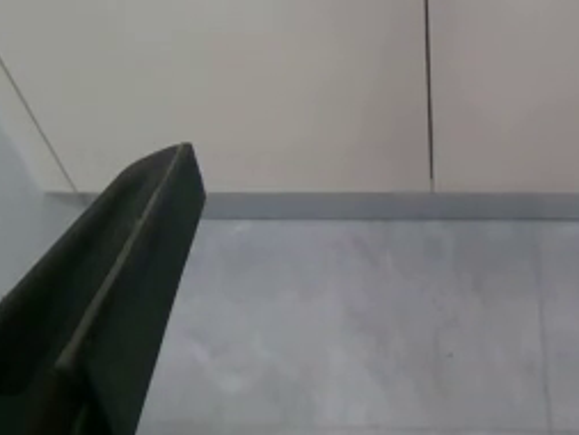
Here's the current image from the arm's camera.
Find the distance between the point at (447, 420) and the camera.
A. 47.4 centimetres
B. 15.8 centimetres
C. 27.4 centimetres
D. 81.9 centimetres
D. 81.9 centimetres
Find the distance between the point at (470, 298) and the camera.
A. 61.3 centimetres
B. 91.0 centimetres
B. 91.0 centimetres
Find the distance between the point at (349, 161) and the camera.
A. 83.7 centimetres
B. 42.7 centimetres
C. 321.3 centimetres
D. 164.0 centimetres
A. 83.7 centimetres
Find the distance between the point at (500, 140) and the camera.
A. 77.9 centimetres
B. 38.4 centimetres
A. 77.9 centimetres
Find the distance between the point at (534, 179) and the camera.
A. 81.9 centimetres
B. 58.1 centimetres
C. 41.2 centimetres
A. 81.9 centimetres
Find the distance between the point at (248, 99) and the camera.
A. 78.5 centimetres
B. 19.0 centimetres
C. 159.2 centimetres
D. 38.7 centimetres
A. 78.5 centimetres
